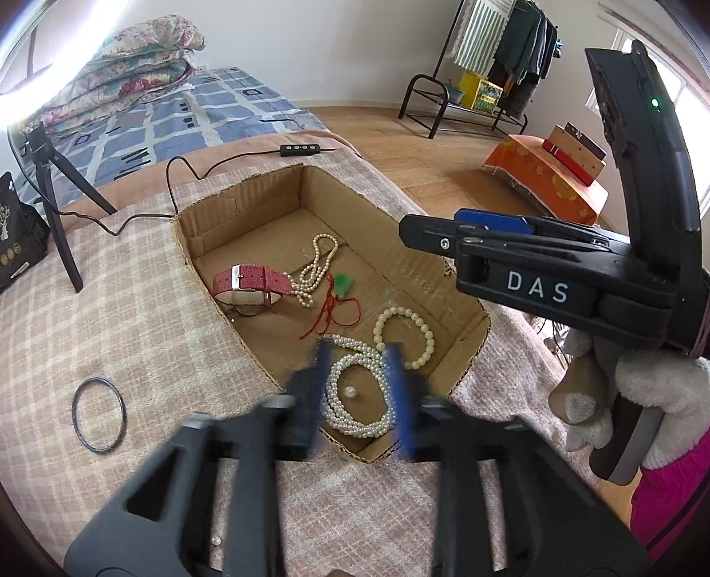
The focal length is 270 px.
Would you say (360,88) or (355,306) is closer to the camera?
(355,306)

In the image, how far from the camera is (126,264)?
226 millimetres

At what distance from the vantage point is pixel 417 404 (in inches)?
3.13

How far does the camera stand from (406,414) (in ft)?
0.247

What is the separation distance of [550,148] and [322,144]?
5.188ft

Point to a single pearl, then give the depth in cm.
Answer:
[350, 392], 20.3 cm

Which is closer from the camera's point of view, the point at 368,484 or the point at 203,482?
the point at 203,482

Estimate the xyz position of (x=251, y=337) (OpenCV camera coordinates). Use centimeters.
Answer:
(-9.0, 4.9, 21.8)

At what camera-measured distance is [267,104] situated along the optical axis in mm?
622

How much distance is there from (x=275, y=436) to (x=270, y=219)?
0.275 meters

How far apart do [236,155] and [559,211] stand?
58.00 inches

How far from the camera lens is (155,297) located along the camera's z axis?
21.6 centimetres

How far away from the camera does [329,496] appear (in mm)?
156

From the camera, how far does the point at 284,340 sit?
0.734 ft

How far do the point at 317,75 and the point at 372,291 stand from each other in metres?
1.640

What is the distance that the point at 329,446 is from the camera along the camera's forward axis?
18.1 centimetres

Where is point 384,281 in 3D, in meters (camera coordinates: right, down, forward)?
(0.029, 0.001, 0.286)

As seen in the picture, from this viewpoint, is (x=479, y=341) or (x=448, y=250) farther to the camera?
(x=479, y=341)
